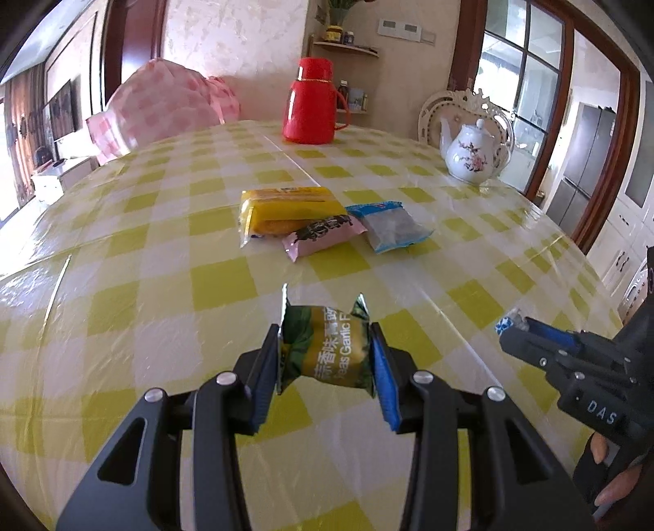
Q: I'd like to know the distance between the yellow packet seen at x=286, y=210 and the pink checked cover seen at x=164, y=101.
A: 107.5 cm
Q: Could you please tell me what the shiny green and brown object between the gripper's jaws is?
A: It is a small wrapped snack packet.
Q: Figure out whether the pink packet seen at x=323, y=236 or the pink checked cover seen at x=164, y=101 is nearer the camera.
A: the pink packet
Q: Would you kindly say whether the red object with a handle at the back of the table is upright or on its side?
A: It is upright.
Q: I need the actual distance from the point at x=249, y=155 to the red thermos jug seen at x=313, y=101, not the on-screen one.
A: 21.2 cm
Q: Depth estimate for the red thermos jug seen at x=313, y=101, please.
A: 50.9 cm
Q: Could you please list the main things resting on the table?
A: On the table there are a red jug, a white flowered teapot, and several packets, including yellow, pink, blue-edged and green-brown ones.
